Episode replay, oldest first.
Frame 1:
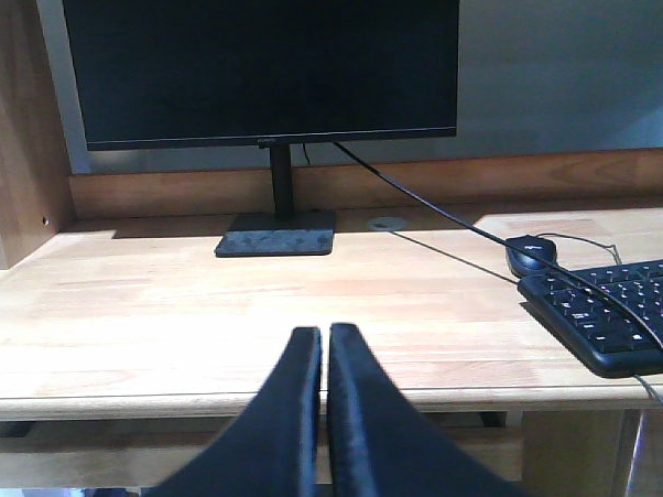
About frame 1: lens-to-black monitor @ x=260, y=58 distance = 74 centimeters
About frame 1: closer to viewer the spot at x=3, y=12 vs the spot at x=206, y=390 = the spot at x=206, y=390
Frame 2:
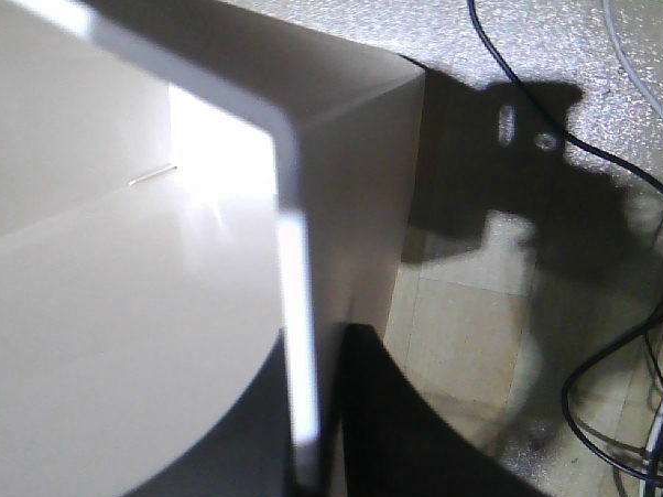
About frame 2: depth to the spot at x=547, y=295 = 63 centimeters
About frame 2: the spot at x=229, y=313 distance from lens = 36 centimeters
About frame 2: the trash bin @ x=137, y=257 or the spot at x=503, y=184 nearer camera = the trash bin @ x=137, y=257
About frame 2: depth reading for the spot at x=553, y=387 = 66 centimeters
